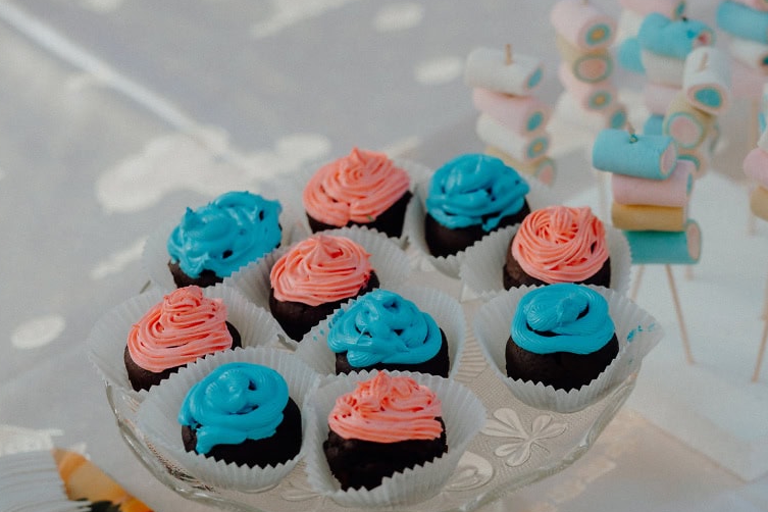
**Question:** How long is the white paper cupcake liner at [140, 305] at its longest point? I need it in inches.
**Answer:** 3.8 in

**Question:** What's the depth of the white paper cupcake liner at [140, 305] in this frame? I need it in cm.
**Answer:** 101.3 cm

